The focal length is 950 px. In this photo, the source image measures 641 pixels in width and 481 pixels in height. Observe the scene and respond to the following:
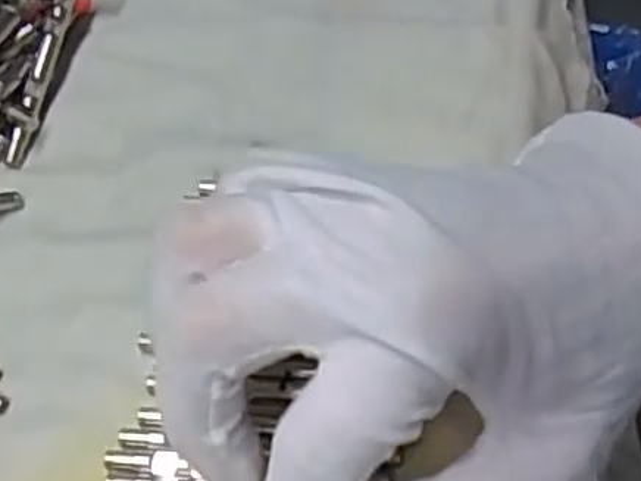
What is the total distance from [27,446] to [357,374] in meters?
0.10

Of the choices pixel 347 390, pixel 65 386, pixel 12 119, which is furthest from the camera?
pixel 12 119

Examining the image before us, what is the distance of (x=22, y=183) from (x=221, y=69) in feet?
0.23

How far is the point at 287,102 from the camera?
287mm

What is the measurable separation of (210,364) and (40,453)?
0.250 ft

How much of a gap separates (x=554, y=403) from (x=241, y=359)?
0.06m

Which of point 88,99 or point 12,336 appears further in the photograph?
point 88,99

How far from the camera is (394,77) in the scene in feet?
0.96

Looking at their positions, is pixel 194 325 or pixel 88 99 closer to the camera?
pixel 194 325

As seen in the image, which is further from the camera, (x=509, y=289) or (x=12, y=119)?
(x=12, y=119)

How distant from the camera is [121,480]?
223 mm

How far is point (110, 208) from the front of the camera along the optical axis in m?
0.27

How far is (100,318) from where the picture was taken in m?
0.25

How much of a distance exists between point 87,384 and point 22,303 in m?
0.03

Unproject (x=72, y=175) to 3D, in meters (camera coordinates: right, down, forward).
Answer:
(-0.071, -0.018, 0.275)

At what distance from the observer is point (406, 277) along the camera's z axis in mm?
173

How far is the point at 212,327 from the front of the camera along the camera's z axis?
17.7 centimetres

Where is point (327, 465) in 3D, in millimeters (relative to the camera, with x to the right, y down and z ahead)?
(1, 42, 173)

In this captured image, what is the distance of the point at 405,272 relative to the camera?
0.17 metres

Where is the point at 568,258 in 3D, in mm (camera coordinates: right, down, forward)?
(48, 4, 184)

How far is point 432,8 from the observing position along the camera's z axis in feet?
1.01

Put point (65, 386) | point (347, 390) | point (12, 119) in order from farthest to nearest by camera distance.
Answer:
point (12, 119) > point (65, 386) > point (347, 390)

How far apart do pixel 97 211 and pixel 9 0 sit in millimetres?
72
